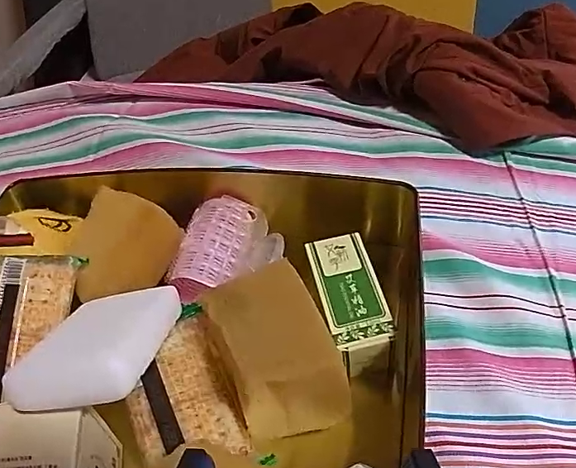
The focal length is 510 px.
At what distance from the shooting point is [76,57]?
98.1 cm

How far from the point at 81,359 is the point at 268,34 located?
20.15 inches

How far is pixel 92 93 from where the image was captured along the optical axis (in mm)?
490

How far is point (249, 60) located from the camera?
1.749 ft

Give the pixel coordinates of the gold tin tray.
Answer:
[405,327]

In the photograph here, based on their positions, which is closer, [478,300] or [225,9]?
[478,300]

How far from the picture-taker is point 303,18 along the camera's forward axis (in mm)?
581

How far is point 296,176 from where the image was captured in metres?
0.287

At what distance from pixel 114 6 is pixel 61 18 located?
0.375 ft

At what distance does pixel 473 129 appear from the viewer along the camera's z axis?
37.0 centimetres

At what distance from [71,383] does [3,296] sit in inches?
4.09

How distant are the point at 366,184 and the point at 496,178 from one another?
14.0 cm

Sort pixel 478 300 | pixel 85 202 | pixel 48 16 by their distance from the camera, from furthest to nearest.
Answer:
pixel 48 16, pixel 85 202, pixel 478 300

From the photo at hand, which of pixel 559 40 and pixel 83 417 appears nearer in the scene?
pixel 83 417

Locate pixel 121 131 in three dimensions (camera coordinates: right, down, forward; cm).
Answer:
(-14.5, -9.3, 42.5)

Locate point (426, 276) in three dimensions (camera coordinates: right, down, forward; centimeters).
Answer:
(8.1, 2.4, 28.8)

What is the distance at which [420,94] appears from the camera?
1.314 feet

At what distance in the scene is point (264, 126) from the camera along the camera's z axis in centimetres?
42.0
